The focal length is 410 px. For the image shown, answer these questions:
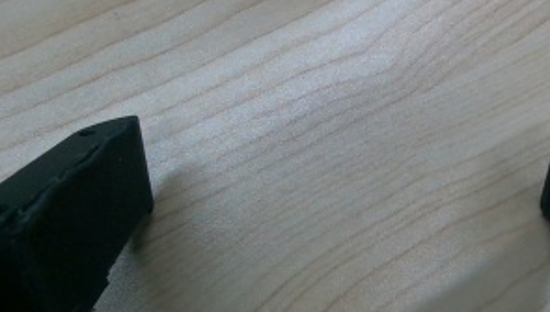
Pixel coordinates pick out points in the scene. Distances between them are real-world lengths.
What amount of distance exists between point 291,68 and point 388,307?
6.4cm

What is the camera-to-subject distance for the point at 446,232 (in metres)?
0.09

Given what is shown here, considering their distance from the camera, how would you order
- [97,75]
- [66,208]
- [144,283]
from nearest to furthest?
1. [66,208]
2. [144,283]
3. [97,75]

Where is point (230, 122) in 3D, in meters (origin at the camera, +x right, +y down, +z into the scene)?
(-0.011, -0.009, 0.105)

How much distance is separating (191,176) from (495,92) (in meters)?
0.08

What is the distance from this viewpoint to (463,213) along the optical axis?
0.300 feet

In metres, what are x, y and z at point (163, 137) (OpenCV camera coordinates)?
(-0.028, -0.005, 0.105)

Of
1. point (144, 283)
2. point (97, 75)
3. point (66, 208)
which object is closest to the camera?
point (66, 208)

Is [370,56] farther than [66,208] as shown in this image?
Yes

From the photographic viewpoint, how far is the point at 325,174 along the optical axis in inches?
3.85

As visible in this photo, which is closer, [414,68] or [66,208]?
[66,208]

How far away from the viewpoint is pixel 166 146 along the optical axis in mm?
104

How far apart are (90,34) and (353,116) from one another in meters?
0.08

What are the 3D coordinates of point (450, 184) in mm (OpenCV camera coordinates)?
(42, 7, 94)

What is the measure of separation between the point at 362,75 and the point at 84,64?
0.07 metres

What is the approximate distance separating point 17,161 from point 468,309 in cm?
11.1

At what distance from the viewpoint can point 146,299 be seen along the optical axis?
0.301 ft

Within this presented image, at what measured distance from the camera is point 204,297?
9.1 centimetres

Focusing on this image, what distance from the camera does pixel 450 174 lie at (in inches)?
3.74

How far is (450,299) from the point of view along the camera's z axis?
0.280ft

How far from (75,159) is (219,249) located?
0.04 metres

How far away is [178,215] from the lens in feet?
0.32
